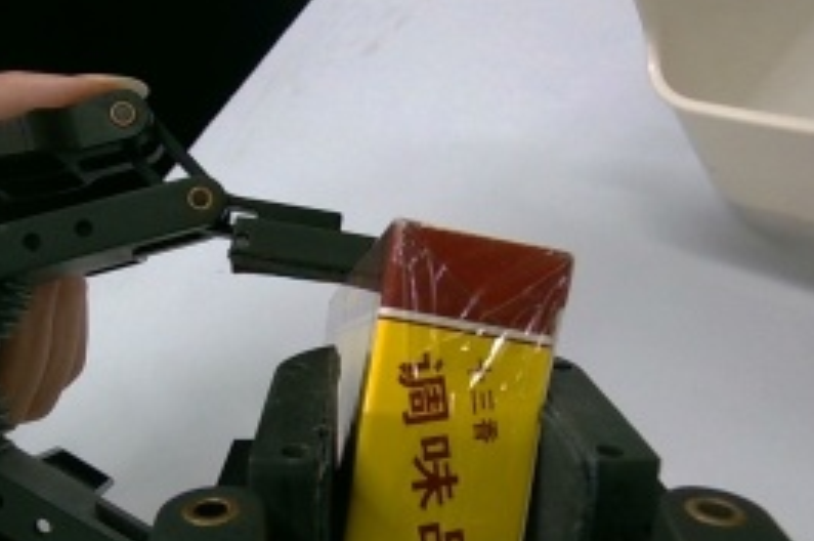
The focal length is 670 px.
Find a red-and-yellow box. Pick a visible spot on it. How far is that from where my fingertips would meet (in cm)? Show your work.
Where the fingertips would meet: pixel (417, 398), depth ≈ 11.2 cm
Red-and-yellow box: pixel (443, 336), depth ≈ 7.6 cm
Forward = object depth − fingertip depth = 7.6 − 11.2 = -3.6 cm
Right of the fingertips ≈ 0.0 cm
Down from the fingertips ≈ -0.9 cm
Distance = √(forward² + right² + down²) = √((-3.6)² + 0.0² + (-0.9)²) = 3.7 cm
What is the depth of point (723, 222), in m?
0.199
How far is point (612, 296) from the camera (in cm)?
20.9
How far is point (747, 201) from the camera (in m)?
0.188
